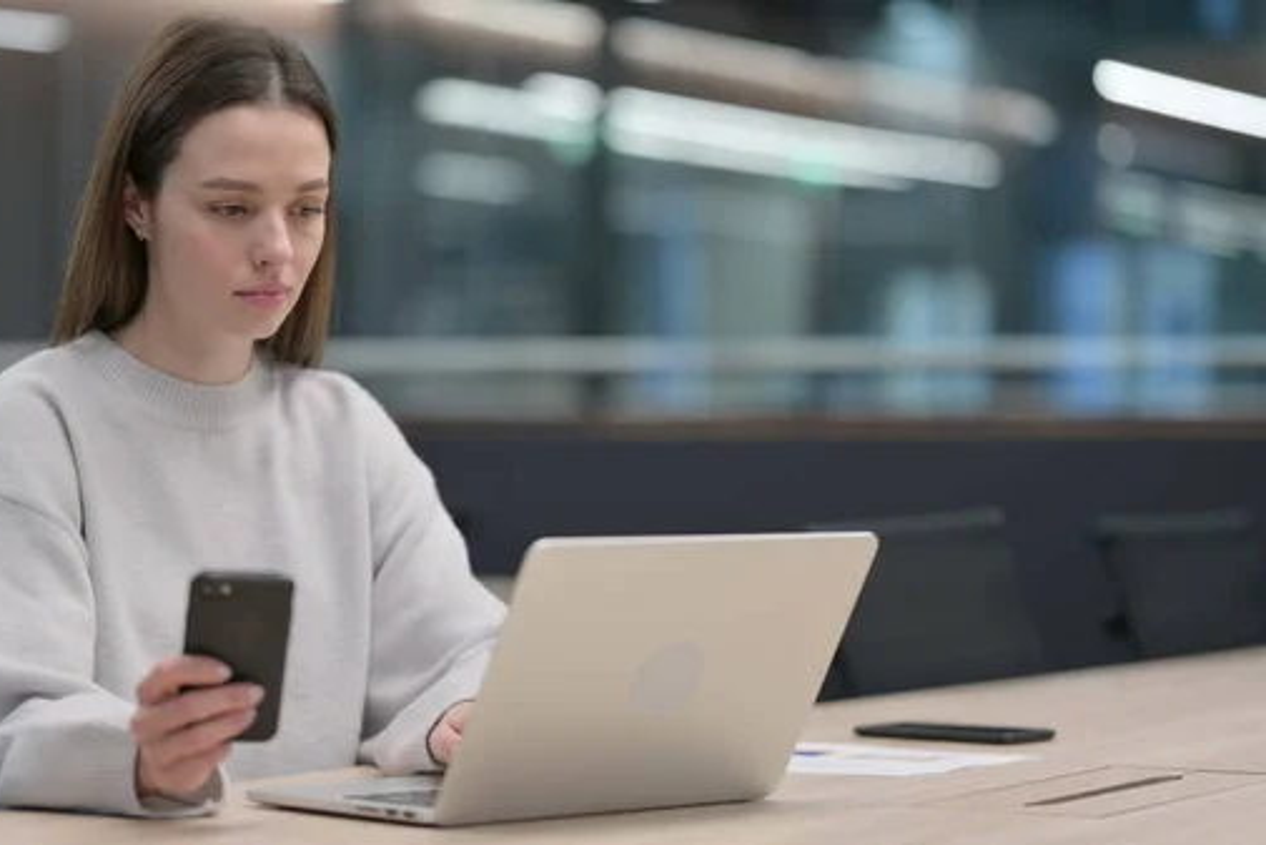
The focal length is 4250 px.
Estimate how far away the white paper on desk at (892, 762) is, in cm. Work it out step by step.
Opposite edges: (792, 754), (1023, 760)
Physical size ≈ 22.2 cm
Size in the image = √((1023 - 792)² + (760 - 754)²) = 231 px
Distance from the camera = focal length × physical size / size in the image = 4250 × 22.2 / 231 = 408.4 cm
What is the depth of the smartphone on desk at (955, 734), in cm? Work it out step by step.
Opposite edges: (854, 728), (1055, 737)
Physical size ≈ 21.1 cm
Size in the image = √((1055 - 854)² + (737 - 728)²) = 201 px
Distance from the camera = focal length × physical size / size in the image = 4250 × 21.1 / 201 = 446.1 cm
